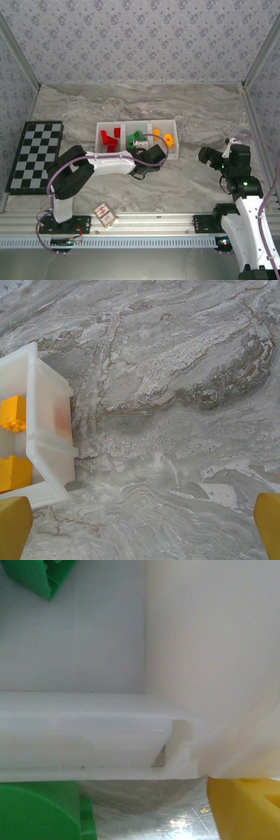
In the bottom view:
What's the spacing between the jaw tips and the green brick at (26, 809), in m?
Distance is 0.036 m.

